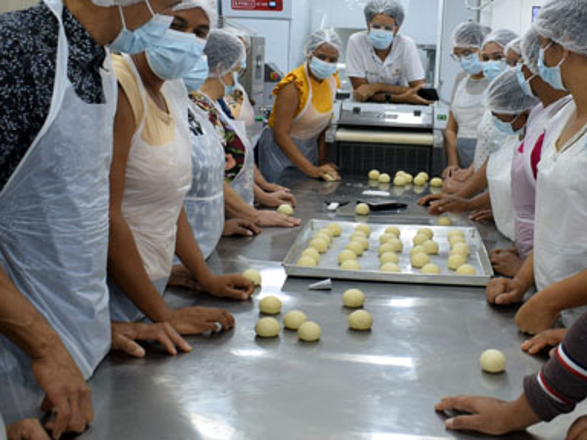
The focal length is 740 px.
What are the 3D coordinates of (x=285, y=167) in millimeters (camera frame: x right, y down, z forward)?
(-49, -322, 4470)

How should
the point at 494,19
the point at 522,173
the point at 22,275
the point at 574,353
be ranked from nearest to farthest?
the point at 574,353 → the point at 22,275 → the point at 522,173 → the point at 494,19

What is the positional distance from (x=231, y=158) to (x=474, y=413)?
6.60 feet

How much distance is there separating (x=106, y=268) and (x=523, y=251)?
4.93 feet

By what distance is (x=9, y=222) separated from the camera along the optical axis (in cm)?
149

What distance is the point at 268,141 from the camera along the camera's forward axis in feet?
14.8

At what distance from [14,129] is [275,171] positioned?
306 centimetres

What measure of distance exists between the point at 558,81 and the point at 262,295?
43.8 inches

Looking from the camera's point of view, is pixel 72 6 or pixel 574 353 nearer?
pixel 574 353

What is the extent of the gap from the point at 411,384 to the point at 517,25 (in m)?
10.3

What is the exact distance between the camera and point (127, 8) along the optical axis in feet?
5.42

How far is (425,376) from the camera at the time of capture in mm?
1669

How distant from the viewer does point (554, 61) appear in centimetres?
209

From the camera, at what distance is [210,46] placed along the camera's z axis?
10.7 ft

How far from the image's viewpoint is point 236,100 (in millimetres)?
4361

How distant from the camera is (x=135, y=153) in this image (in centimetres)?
187

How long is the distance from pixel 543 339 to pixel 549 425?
385 millimetres

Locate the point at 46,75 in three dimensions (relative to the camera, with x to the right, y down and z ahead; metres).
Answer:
(-0.48, -0.29, 1.46)

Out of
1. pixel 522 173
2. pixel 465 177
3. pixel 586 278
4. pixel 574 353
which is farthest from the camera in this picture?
pixel 465 177

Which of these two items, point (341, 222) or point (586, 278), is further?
point (341, 222)

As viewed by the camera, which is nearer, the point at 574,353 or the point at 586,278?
the point at 574,353

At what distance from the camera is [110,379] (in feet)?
5.36

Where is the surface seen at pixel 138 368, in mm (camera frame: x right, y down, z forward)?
(-343, 330, 1688)
